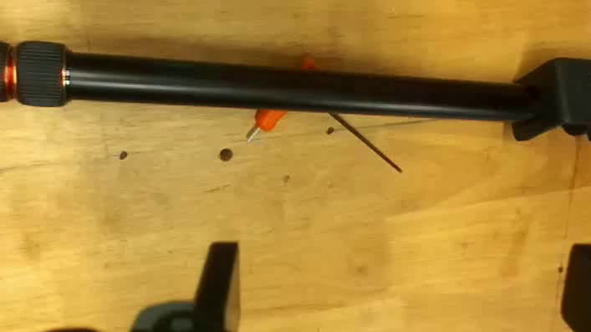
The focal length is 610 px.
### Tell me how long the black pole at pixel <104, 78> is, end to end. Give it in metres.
About 0.316m

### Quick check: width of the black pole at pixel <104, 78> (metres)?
About 0.026m

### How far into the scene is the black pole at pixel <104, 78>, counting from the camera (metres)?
About 0.353m

